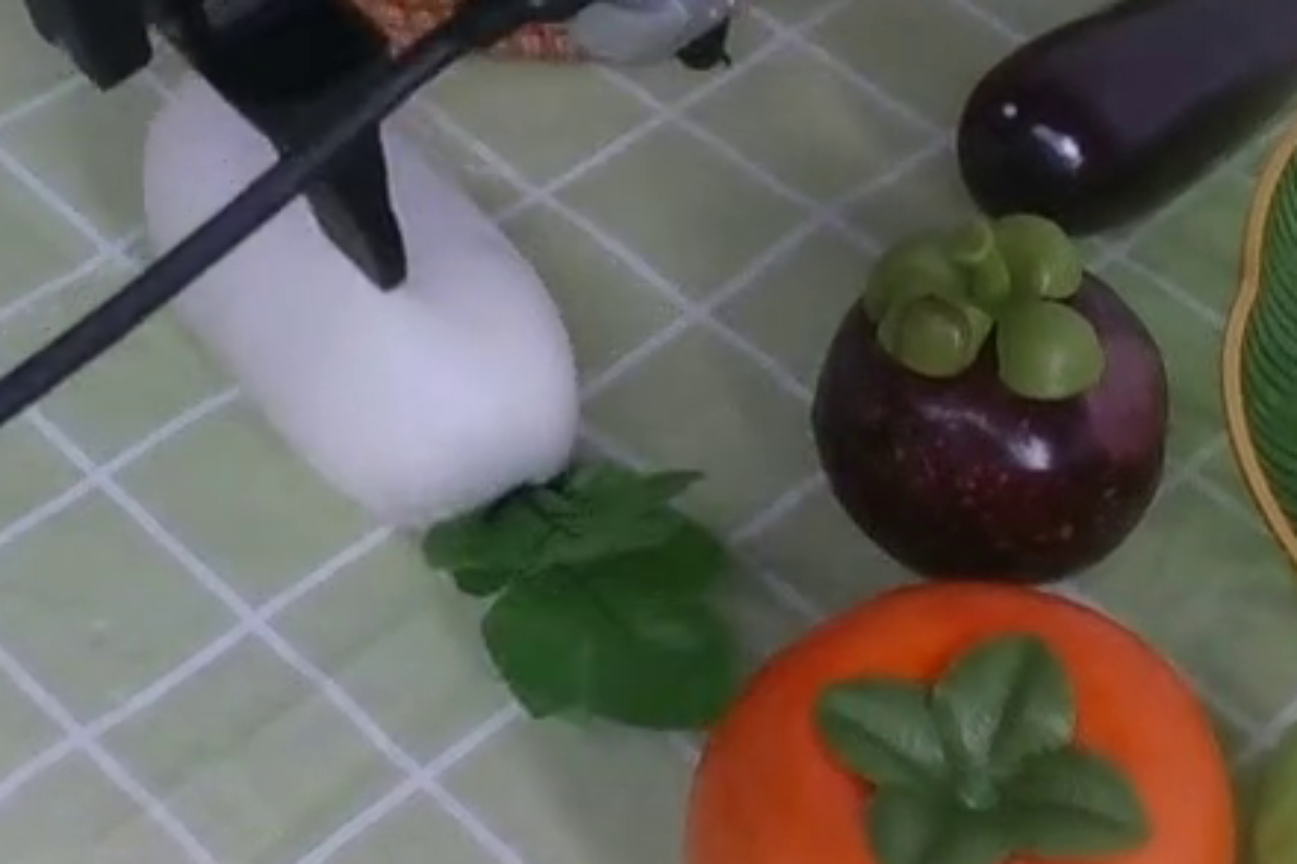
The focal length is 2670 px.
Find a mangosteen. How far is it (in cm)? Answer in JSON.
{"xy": [991, 384], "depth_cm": 46.5}
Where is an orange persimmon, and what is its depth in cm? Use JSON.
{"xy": [965, 782], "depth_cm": 40.3}
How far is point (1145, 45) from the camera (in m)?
0.55
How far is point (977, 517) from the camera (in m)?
0.47
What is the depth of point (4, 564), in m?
0.50
